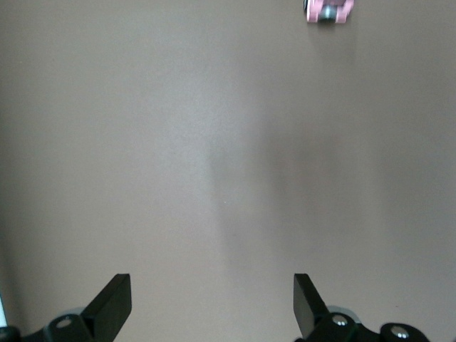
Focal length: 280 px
Which way and how far, horizontally and vertically, to line the fingers up with the pink jeep toy? Use a full sentence.
The in-plane displacement between the gripper axis and the pink jeep toy amounts to 137 mm right and 253 mm up.

Along the tool's pointing axis, how far past the tip is the pink jeep toy? Use a full sentence.
Only counting the approach direction, the pink jeep toy is forward of the fingertip plane by 208 mm.

